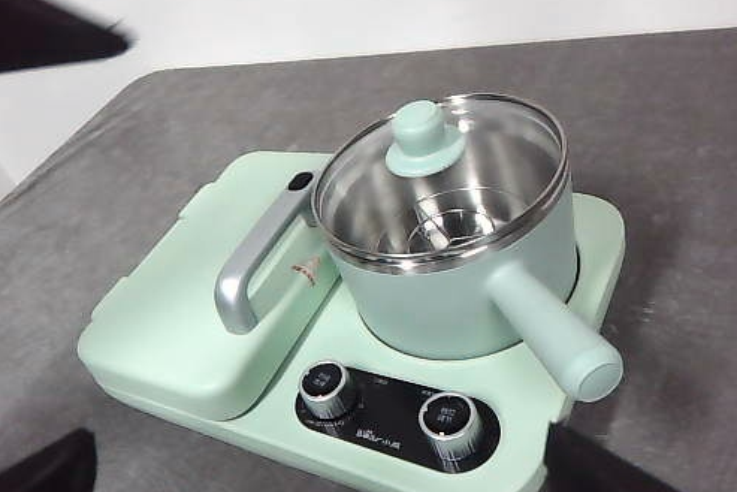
Relative to the lid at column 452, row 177, is a rightward gripper move in the camera view a move toward or away from it?
(1) away from
(2) toward
Answer:
2
Scanning the camera image from right to left, does the lid show up later than the gripper?
(1) yes
(2) no
Answer:
2
